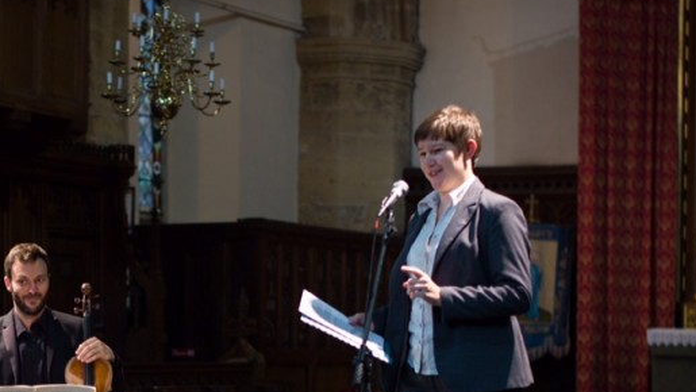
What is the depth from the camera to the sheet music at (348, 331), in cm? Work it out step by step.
Edges: (299, 302), (389, 359)
Real span parallel to the image plane ≈ 33.4 cm
Apparent span = √((389 - 299)² + (359 - 302)²) = 107 px
Focal length ≈ 1710 px
Depth = focal length × real span / apparent span = 1710 × 33.4 / 107 = 533.8 cm
